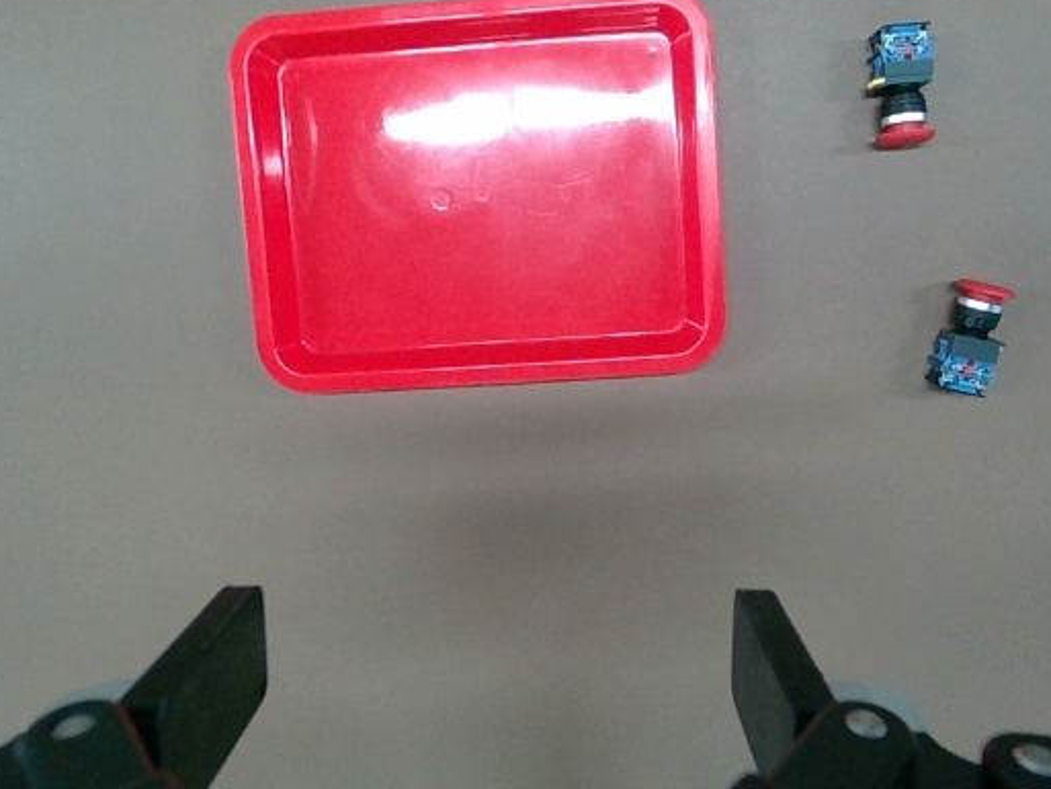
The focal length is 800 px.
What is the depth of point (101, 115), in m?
0.58
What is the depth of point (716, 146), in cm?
56.3
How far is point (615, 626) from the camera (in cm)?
60.3
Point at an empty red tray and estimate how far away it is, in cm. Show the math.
Location: (484, 185)
Endpoints: (242, 203), (719, 176)
Apparent size = sqrt((719 - 242)^2 + (203 - 176)^2) = 478 px
Physical size: about 33.1 cm
Depth = focal length * physical size / apparent size = 800 * 33.1 / 478 = 55.4 cm
